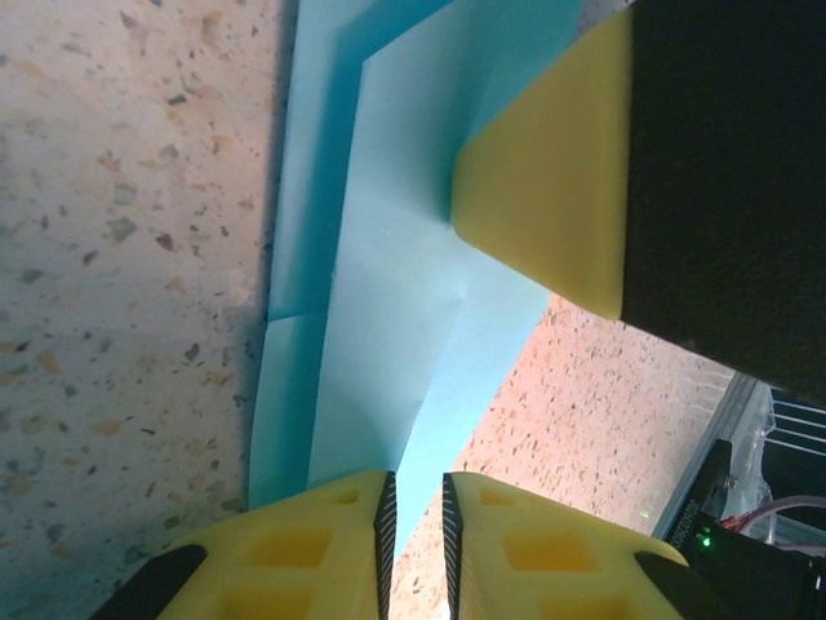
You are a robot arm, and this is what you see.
### How far should the end effector advance along its axis to be level with the light-blue paper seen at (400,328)? I need it in cm. Round it.
Around 2 cm to go.

### Follow the gripper's pointing line: does it get within 1.1 cm of the light-blue paper? Answer yes or no.
no

